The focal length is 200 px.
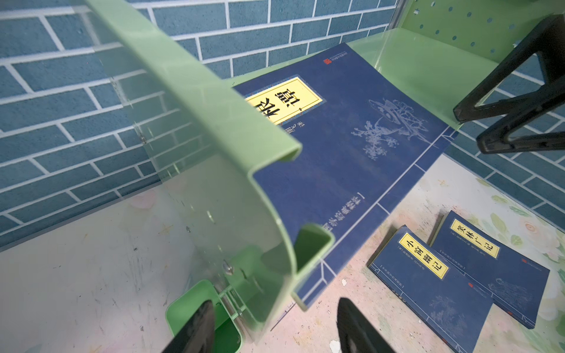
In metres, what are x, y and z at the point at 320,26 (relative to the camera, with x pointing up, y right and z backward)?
(0.380, 0.112, -0.484)

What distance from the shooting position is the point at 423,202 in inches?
19.94

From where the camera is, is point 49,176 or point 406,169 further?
point 49,176

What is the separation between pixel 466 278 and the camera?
0.392 meters

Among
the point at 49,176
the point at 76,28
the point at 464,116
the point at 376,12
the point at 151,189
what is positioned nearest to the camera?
the point at 464,116

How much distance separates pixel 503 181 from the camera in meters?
0.584

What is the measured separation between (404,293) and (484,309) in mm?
141

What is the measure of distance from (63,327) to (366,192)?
0.473m

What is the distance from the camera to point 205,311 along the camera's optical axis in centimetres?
7.8

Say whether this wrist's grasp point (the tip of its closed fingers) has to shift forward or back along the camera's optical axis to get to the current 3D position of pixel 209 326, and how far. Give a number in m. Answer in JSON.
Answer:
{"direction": "back", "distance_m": 0.020}

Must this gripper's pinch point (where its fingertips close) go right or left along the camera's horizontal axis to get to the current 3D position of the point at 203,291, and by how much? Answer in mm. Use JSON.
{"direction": "left", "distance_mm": 96}

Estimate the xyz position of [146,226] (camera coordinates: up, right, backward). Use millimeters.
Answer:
(-64, -266, -413)

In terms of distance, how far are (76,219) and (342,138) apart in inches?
21.59

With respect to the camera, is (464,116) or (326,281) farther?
(464,116)

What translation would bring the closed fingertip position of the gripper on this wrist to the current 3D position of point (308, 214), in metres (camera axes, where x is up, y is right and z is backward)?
(0.041, 0.017, -0.002)

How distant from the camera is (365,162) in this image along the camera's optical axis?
0.120 m

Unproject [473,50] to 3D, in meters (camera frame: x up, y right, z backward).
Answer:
(0.225, 0.334, -0.336)

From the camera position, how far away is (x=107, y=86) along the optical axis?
324 mm

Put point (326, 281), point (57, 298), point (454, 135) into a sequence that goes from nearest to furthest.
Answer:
point (326, 281) < point (454, 135) < point (57, 298)

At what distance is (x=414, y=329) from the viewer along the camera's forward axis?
34.2 cm

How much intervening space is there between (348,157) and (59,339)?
474mm

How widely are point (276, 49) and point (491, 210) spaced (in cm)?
65.6

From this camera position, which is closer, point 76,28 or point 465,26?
point 76,28

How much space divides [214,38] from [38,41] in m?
0.237

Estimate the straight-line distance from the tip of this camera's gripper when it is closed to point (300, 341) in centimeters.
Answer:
28.7

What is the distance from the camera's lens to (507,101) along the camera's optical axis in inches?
6.18

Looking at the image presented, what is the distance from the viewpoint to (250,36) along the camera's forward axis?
15.87 inches
